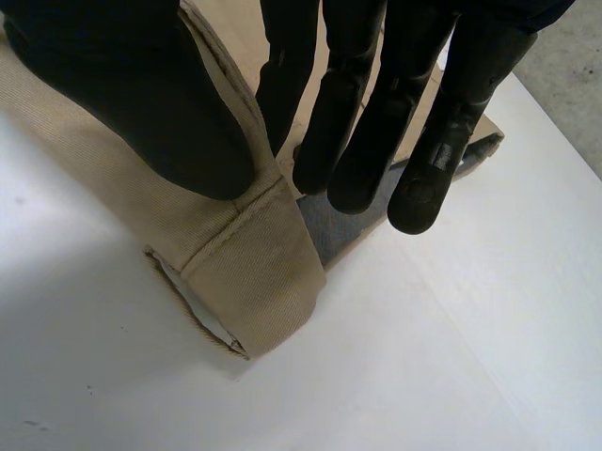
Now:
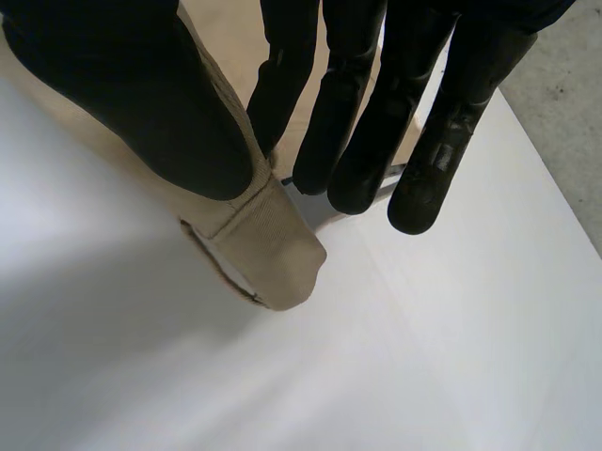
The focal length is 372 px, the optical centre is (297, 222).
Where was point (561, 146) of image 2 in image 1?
[597, 133]
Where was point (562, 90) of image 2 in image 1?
[591, 71]
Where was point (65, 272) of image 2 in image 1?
out of view
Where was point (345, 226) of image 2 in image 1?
[382, 239]
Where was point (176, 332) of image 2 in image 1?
[144, 422]
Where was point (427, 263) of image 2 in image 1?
[486, 278]
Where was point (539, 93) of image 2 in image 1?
[564, 78]
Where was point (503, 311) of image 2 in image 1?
[584, 331]
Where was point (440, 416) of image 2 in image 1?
out of view
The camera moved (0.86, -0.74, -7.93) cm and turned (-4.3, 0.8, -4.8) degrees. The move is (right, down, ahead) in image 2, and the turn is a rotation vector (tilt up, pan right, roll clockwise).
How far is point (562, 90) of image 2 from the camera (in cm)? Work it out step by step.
Match in image 1: (591, 71)
Lens distortion: small
With the camera's turn undone = (591, 71) rotated by (4.3, -0.8, 4.8) degrees = (605, 65)
Disparity in x = 605 - 562 = 43 px
Pixels from centre = 605 - 297 = 308 px
Depth = (focal length * move right - pixels from centre * move ahead) / disparity = (372 * 0.86 - 308 * (-7.93)) / 43 = (319.92 - (-2442.44)) / 43 = 2762.36 / 43 = 64.2 cm
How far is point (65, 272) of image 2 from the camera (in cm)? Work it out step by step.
Match in image 1: out of view, so can't triangulate
Depth ~ 19.3 cm
